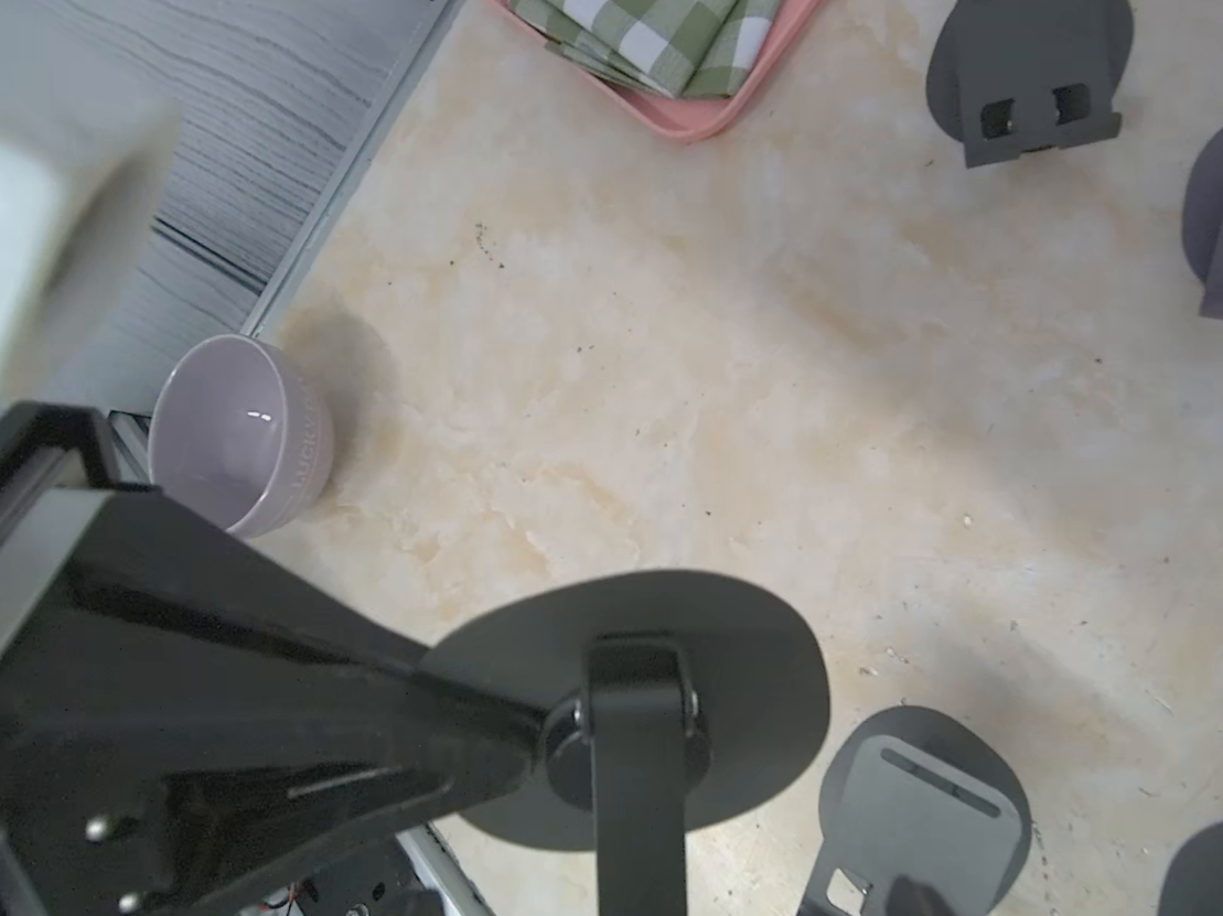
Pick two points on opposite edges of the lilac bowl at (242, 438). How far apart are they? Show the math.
Physical size ≈ 11.5 cm
Edges: (164, 386), (324, 486)
Size in the image = √((324 − 164)² + (486 − 386)²) = 189 px
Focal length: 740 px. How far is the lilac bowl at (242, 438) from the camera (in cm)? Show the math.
Depth = focal length × physical size ÷ size in the image = 740 × 11.5 ÷ 189 = 45.0 cm
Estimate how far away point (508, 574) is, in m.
0.419
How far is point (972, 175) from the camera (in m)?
0.342
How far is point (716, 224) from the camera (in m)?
0.390
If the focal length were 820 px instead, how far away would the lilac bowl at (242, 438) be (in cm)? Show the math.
Depth = focal length × physical size ÷ size in the image = 820 × 11.5 ÷ 189 = 49.9 cm
